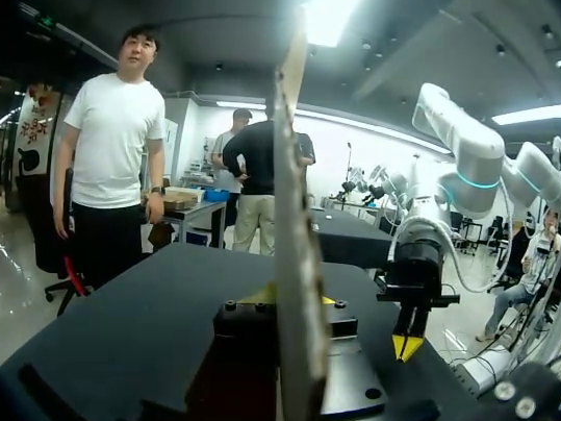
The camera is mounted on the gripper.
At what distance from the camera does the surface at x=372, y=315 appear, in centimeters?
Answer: Somewhere near 43.1cm.
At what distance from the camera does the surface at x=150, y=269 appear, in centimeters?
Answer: The depth is 50.0cm.
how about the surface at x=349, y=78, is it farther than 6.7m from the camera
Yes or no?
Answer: no
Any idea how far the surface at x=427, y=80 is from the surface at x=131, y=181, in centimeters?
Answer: Straight line: 440.1cm.
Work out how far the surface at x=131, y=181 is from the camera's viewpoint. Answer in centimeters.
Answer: Its depth is about 71.7cm.
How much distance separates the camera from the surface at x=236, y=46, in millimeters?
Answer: The camera is 2944mm from the surface at x=236, y=46.
